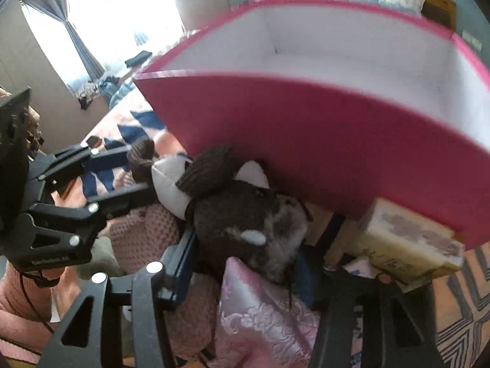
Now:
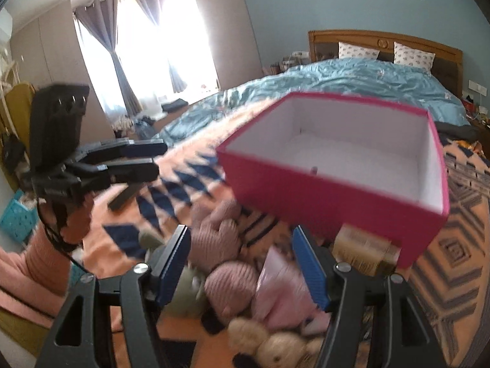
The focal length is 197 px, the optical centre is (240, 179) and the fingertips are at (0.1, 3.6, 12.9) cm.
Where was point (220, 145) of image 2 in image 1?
[147, 70]
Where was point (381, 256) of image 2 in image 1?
[443, 259]
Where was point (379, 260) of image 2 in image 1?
[438, 265]
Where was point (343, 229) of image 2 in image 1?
[380, 211]
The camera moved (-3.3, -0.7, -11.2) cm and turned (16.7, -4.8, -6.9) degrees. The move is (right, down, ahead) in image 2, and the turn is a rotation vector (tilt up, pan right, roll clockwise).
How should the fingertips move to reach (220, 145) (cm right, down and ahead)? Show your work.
Same point in image 1: (147, 70)
Lens distortion: too large to triangulate
Depth by eye ≈ 28.3 cm
Right of the camera = (x − centre x) × depth ÷ focal length = (220 − 240) × 28.3 ÷ 197 = -2.9 cm
Down from the camera = (y − centre y) × depth ÷ focal length = (145 − 179) × 28.3 ÷ 197 = -4.9 cm
From the fingertips = (right, down, depth) − fingertips = (-2.9, -4.9, 28.3) − (0.1, 3.6, 12.9) = (-3.0, -8.5, 15.4) cm
Would closing now pinch that exact spot? no
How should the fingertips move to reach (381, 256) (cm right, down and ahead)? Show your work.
Same point in image 1: (443, 259)
Lens distortion: too large to triangulate
Depth by eye ≈ 13.9 cm
Right of the camera ≈ 13.3 cm
Down from the camera ≈ 7.2 cm
From the fingertips = (right, down, depth) − fingertips = (13.3, 7.2, 13.9) − (0.1, 3.6, 12.9) = (13.2, 3.6, 1.0) cm
Would closing now pinch that exact spot? no
